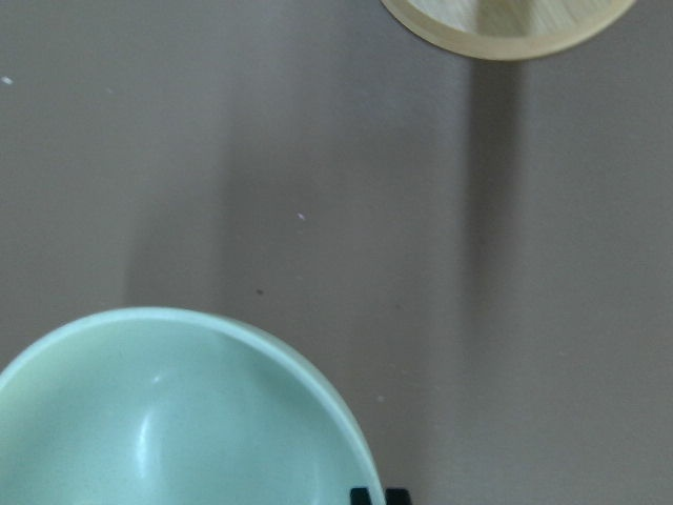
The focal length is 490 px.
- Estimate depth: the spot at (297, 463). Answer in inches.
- 7.8 inches.
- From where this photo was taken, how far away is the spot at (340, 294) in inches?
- 9.5 inches.
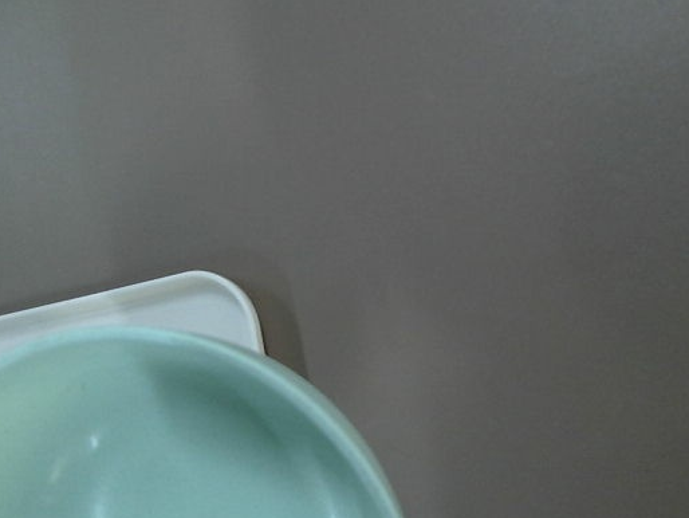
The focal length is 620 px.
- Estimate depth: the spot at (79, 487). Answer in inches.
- 7.9 inches.
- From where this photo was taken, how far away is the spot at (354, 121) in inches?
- 11.8 inches.
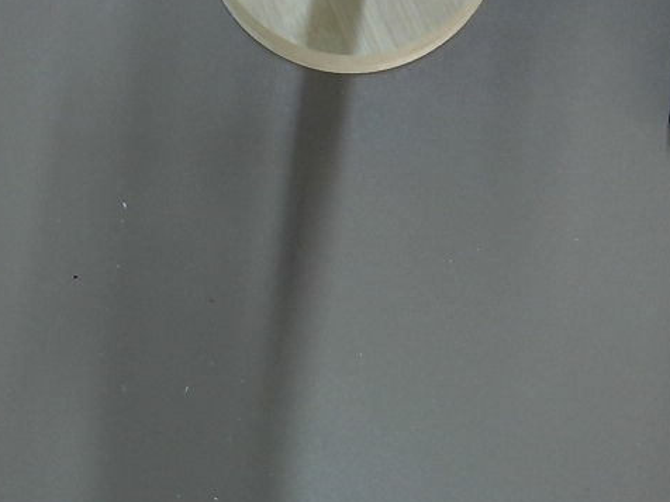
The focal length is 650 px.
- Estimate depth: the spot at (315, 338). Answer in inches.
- 12.7 inches.
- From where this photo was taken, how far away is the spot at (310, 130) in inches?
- 12.9 inches.
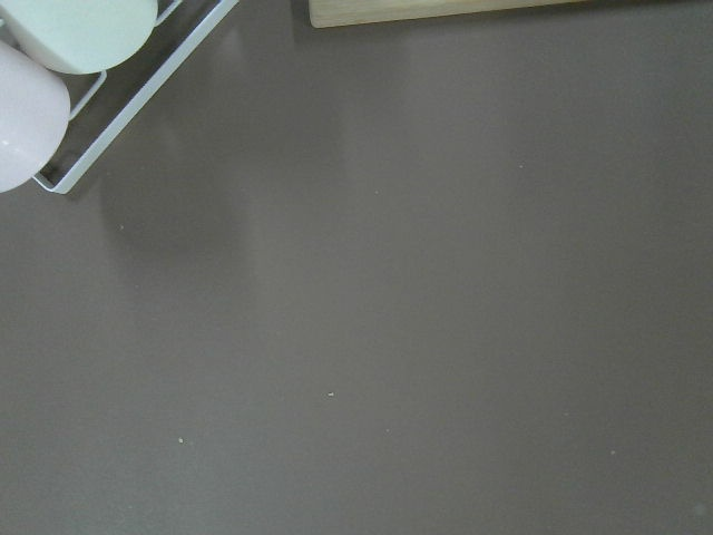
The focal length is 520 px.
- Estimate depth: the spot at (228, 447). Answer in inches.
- 14.2 inches.
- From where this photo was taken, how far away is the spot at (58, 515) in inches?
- 14.3 inches.
